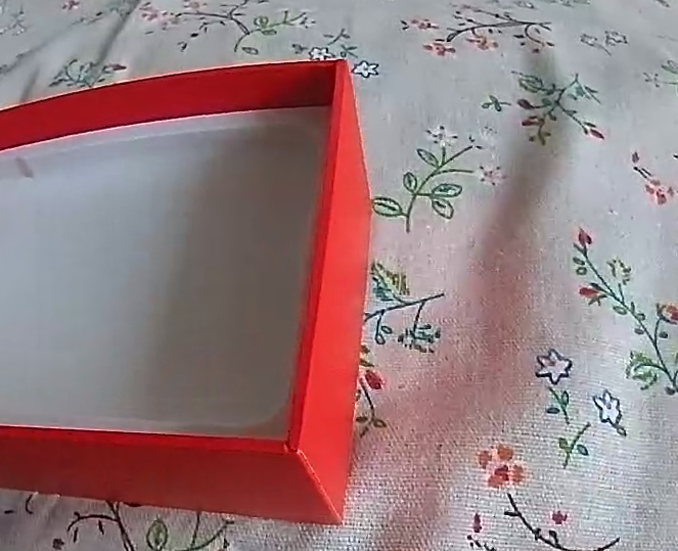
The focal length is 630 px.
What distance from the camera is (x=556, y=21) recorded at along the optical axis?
0.799 feet

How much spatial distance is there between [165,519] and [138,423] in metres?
0.039

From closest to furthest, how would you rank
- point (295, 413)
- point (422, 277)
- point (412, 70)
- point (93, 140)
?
1. point (295, 413)
2. point (93, 140)
3. point (422, 277)
4. point (412, 70)

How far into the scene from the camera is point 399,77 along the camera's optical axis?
219 millimetres

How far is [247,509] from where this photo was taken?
13.0cm

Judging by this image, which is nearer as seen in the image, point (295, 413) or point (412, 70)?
point (295, 413)

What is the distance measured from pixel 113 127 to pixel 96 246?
35mm

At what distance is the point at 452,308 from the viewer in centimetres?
17.3

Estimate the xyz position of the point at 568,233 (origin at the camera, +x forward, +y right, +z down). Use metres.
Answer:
(0.178, 0.066, -0.016)

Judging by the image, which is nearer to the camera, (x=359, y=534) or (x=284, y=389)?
(x=284, y=389)

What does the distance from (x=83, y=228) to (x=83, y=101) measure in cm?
3.4

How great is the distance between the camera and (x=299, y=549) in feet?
0.445

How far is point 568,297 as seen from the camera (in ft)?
0.546

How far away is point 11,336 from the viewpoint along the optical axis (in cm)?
13.7

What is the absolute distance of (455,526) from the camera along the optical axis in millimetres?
136

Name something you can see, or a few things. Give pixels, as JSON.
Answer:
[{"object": "red box", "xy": [55, 462]}]

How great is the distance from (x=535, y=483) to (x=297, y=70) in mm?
110

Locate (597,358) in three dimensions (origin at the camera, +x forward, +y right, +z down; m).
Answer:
(0.157, 0.068, 0.018)
